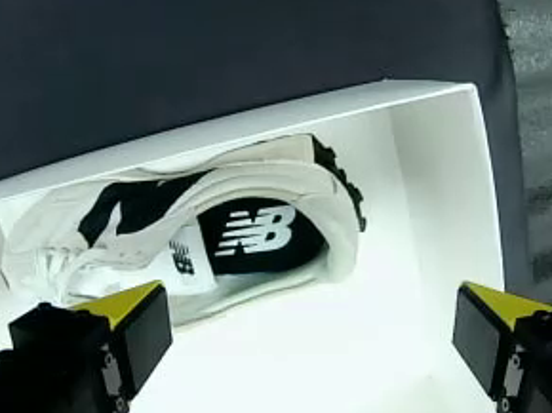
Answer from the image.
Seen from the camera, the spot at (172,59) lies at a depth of 281 mm.
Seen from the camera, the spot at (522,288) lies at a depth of 352 mm.
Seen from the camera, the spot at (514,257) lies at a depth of 340 mm.
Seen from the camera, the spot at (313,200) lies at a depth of 214 mm.
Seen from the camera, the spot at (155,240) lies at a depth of 224 mm.
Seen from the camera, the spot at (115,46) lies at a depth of 277 mm.
